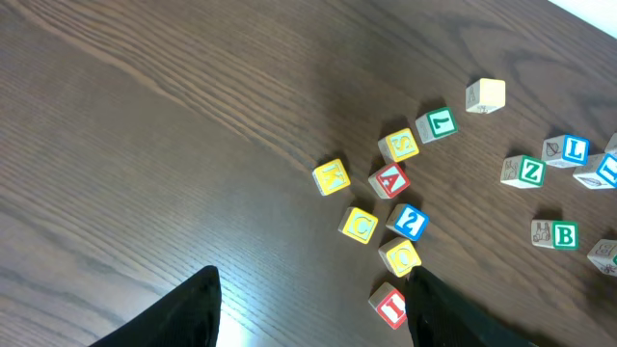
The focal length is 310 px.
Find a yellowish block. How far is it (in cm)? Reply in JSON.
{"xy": [485, 94], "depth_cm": 35.1}
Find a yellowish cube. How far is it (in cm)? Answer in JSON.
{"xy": [359, 223], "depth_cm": 32.7}
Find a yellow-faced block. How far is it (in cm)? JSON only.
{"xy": [331, 176], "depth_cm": 32.9}
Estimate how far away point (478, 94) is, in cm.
35.3
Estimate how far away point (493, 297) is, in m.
0.361
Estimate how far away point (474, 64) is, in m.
0.387
